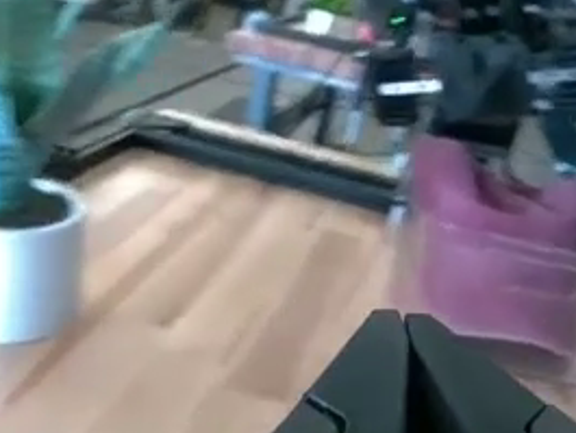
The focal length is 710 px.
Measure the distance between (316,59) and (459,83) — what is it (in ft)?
4.42

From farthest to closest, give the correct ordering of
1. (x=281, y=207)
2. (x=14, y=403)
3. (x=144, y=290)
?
(x=281, y=207) > (x=144, y=290) > (x=14, y=403)

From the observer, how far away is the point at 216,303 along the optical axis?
0.54 m

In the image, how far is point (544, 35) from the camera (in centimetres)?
58.3

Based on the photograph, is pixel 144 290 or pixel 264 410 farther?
pixel 144 290

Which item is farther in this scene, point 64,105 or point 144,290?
point 144,290

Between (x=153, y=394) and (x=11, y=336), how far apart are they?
3.79 inches

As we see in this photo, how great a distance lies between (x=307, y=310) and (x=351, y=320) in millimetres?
35

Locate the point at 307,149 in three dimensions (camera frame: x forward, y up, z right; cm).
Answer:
(91.7, 8.7, 2.7)

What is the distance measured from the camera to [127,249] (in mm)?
597

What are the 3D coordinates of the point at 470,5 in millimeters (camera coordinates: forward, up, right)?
(576, 175, 152)

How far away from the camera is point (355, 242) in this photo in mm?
690

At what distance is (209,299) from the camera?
1.776ft

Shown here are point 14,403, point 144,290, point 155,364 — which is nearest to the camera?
point 14,403

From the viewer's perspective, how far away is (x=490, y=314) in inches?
19.22

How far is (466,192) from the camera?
56.8 centimetres

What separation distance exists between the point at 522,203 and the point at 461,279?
13.5 cm

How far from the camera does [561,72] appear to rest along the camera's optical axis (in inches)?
21.91

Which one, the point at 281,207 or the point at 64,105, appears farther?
the point at 281,207

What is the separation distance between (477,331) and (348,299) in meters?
0.12

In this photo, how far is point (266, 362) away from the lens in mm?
474

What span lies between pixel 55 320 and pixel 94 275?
0.09m

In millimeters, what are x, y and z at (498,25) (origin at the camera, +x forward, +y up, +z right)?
(577, 160, 177)
